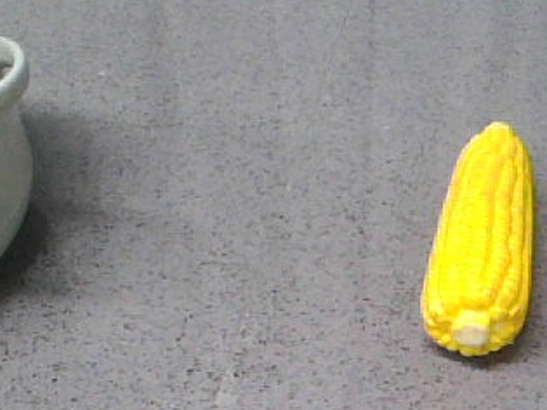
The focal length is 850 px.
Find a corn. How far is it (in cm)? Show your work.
Location: (476, 294)
Edge pixels: (437, 229), (531, 248)
Span in the image = sqrt((531 - 437)**2 + (248 - 229)**2) = 96 px
Physical span ~ 4.7 cm
Distance from the camera = focal length * physical span / span in the image = 850 * 4.7 / 96 = 41.6 cm
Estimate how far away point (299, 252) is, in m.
0.474
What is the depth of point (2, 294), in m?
0.447
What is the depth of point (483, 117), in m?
0.573
